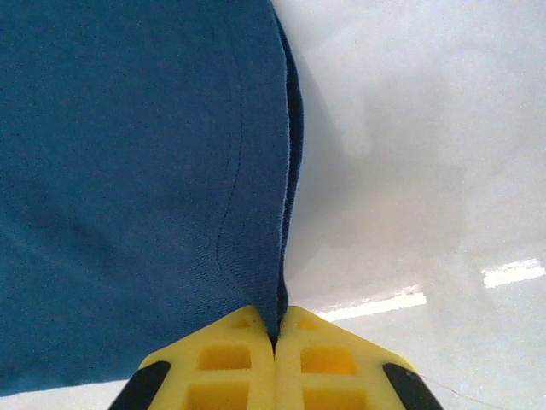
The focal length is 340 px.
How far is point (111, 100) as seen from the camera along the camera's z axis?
154 mm

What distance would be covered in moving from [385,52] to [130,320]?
0.598 ft

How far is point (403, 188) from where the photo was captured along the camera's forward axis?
0.415ft

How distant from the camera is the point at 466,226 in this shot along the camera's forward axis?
12.2 cm

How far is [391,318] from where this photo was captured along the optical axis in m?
0.142

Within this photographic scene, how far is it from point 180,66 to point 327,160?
0.239ft

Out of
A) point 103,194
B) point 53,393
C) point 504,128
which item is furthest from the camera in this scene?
point 53,393

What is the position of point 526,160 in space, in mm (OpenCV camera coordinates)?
(85, -15, 111)

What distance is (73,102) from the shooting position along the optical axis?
161 millimetres

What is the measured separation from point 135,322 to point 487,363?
0.563 ft

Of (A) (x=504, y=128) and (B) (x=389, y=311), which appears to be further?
(B) (x=389, y=311)

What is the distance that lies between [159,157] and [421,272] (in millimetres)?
123

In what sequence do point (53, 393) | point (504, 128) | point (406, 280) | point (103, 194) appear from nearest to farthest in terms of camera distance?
point (504, 128), point (406, 280), point (103, 194), point (53, 393)

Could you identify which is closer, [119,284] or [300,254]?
[300,254]

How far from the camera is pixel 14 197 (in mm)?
187

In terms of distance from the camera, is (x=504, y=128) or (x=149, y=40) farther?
(x=149, y=40)

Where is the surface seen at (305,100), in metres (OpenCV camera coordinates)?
(0.013, -0.041, 0.130)

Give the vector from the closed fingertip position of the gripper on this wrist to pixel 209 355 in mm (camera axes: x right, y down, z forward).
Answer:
(-14, -2, -23)

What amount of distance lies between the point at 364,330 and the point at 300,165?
7.8 cm

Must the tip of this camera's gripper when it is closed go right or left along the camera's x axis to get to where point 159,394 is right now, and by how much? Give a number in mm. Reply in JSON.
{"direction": "left", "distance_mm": 20}

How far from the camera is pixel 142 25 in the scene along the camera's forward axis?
5.49 inches

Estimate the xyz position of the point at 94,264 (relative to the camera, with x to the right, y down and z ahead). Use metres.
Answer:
(-0.097, 0.032, 0.182)

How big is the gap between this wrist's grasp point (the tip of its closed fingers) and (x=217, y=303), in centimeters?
7.2

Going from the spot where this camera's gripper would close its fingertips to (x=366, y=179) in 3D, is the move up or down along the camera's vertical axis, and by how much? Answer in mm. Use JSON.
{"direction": "up", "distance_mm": 43}

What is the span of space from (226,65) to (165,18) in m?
0.033

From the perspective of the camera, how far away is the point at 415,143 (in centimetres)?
12.1

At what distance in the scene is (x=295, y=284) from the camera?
15.3 centimetres
